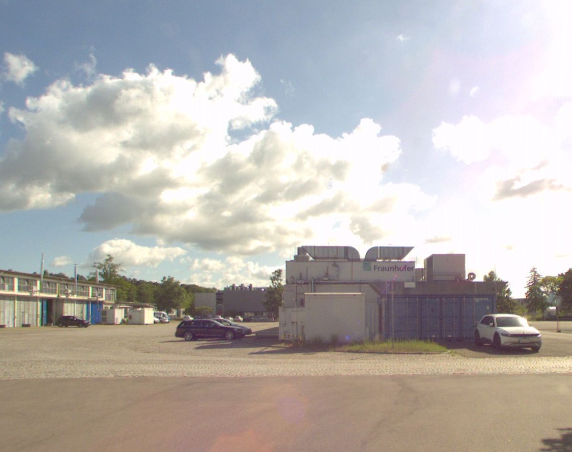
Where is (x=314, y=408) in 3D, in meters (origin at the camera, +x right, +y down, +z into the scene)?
(0.47, 2.85, 7.52)

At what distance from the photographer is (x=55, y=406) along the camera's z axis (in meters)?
8.88

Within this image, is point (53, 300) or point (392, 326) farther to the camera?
point (53, 300)

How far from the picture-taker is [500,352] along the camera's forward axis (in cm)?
1885

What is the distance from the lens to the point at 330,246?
3273cm

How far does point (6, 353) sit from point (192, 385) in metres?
16.7

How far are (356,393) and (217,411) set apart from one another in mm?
2768

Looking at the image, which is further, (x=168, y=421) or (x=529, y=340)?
(x=529, y=340)

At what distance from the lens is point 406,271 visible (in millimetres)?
31727

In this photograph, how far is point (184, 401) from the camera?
8.88m

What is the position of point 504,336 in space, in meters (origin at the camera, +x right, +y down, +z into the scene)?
(9.38, 4.57, 19.34)

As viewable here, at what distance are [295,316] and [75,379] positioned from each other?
14256 mm

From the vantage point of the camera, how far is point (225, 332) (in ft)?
113

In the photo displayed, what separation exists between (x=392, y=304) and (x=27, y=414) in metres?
19.6

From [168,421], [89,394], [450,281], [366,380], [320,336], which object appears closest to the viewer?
[168,421]

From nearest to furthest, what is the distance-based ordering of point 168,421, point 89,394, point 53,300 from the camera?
point 168,421
point 89,394
point 53,300

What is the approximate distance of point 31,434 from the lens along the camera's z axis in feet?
22.0

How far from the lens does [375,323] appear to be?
27499 mm

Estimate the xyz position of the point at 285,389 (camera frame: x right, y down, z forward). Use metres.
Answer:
(0.03, 3.28, 9.74)

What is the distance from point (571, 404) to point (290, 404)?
188 inches

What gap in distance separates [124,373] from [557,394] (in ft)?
37.0

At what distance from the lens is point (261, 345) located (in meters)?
27.5

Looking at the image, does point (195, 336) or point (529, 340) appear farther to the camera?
point (195, 336)
